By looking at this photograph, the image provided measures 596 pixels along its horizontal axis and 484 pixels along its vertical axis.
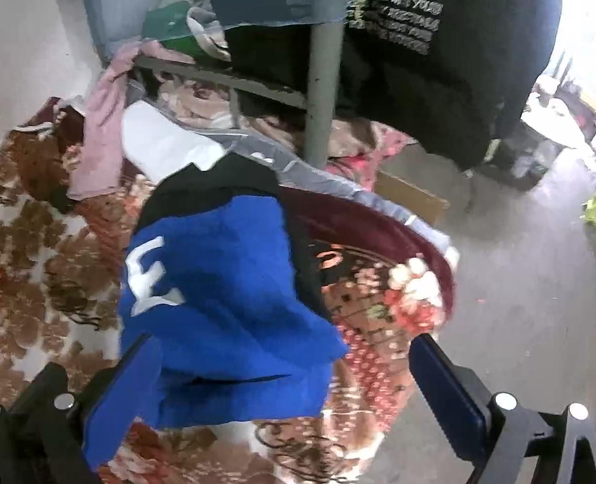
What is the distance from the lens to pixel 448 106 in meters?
0.429

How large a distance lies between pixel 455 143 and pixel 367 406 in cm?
47.3

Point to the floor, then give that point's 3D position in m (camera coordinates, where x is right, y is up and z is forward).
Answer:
(511,289), at (1.128, -0.239, 1.302)

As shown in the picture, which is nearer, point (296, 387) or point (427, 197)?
point (296, 387)

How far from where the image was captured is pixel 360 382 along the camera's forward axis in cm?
42.6

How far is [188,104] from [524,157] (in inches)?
84.38

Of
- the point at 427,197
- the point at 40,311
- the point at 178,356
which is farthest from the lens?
the point at 427,197

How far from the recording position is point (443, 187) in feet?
5.358

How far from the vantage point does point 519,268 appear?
1375 millimetres

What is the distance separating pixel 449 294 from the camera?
0.553m

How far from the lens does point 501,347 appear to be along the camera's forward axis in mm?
1141

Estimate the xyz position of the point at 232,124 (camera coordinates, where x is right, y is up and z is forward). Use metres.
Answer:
(-0.159, 0.289, 0.694)

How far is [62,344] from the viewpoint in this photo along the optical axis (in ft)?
1.421

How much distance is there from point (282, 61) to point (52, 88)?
0.859 m

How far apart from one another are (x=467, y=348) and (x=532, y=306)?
1.792 ft

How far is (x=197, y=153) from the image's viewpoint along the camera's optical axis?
64.0 cm

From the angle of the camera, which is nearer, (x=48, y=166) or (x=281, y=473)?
(x=281, y=473)

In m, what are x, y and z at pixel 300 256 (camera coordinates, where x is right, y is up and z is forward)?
(0.003, -0.017, 0.349)
